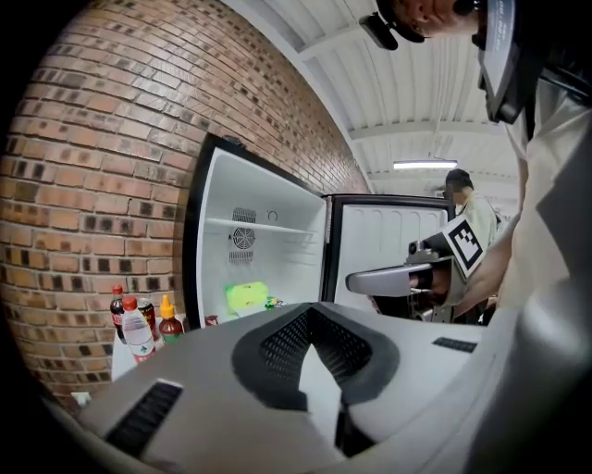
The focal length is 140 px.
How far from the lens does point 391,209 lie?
0.387m

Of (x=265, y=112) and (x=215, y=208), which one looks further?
(x=265, y=112)

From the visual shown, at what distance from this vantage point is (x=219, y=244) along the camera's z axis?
0.388 m

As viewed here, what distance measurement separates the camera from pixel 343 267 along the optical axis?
0.437 meters

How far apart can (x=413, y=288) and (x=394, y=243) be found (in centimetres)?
27.9

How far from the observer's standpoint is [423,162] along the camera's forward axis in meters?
1.800

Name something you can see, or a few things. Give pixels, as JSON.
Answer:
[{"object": "brick wall", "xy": [93, 168]}]

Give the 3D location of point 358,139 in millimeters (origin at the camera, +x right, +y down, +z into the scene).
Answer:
(837, -1480, 1914)

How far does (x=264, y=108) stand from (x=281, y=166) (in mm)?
353

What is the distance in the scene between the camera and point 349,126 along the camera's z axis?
185.6 cm

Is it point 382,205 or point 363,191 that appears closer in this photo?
point 382,205

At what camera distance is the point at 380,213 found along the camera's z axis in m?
0.401

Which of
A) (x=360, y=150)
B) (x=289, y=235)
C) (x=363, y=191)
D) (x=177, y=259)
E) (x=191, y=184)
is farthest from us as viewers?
(x=363, y=191)

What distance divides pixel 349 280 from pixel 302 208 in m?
0.407

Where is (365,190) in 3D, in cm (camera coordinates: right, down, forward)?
(133.4, -93.1, 290.7)

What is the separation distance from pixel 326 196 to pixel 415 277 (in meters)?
0.391

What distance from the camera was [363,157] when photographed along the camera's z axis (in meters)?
2.606

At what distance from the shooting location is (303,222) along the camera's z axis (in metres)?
0.528
